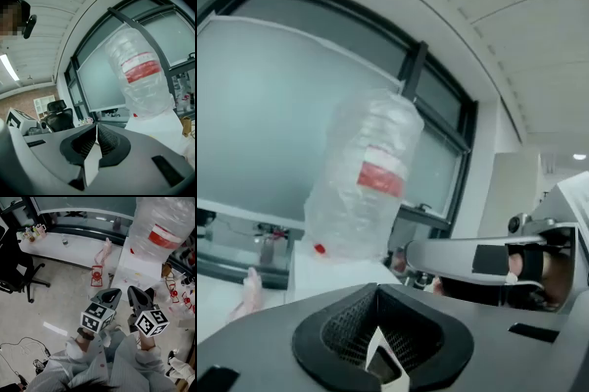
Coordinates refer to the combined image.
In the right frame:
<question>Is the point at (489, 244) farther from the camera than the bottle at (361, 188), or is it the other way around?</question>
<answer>the bottle at (361, 188)</answer>
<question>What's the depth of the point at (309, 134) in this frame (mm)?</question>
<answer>745 mm</answer>
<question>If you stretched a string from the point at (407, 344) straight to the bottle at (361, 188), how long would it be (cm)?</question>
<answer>29.8 cm</answer>
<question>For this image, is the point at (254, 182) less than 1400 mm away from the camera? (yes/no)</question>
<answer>yes</answer>
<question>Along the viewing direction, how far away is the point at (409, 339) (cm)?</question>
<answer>6.1 cm</answer>
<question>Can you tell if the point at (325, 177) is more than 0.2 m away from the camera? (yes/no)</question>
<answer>yes</answer>
